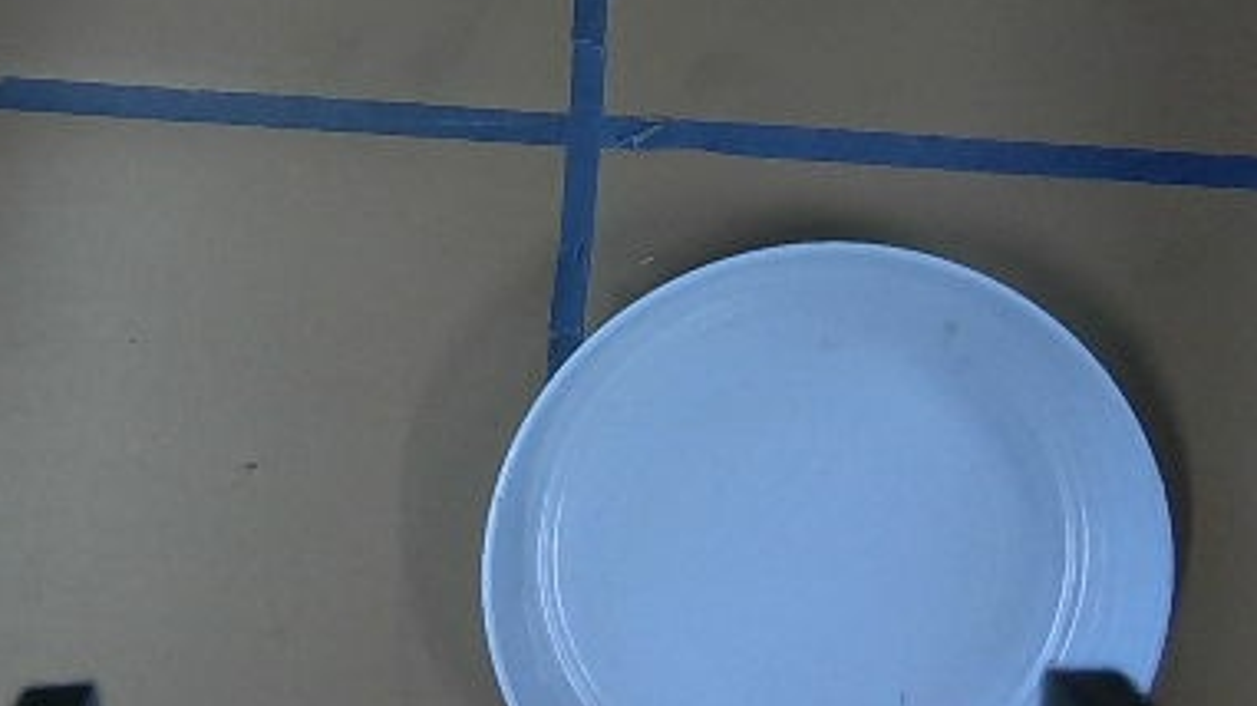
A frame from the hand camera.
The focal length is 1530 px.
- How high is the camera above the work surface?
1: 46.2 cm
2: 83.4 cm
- 1
